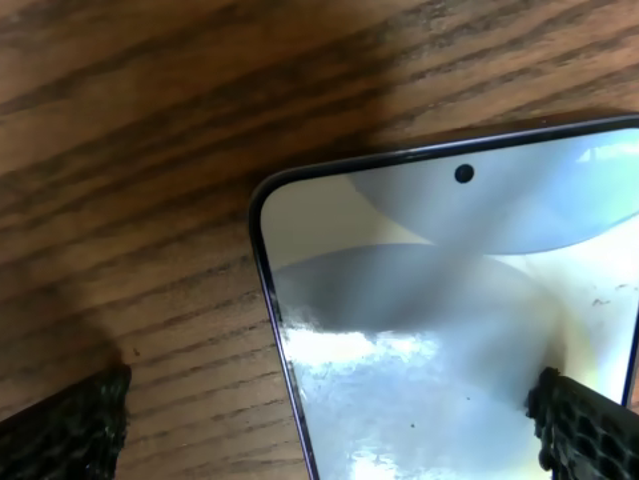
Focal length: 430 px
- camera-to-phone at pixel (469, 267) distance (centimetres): 8
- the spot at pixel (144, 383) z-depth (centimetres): 10
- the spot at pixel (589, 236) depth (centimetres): 8
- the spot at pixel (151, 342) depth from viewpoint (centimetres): 9
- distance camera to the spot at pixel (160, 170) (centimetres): 8
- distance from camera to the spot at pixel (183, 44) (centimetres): 7
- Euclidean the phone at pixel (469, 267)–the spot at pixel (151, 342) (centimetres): 7
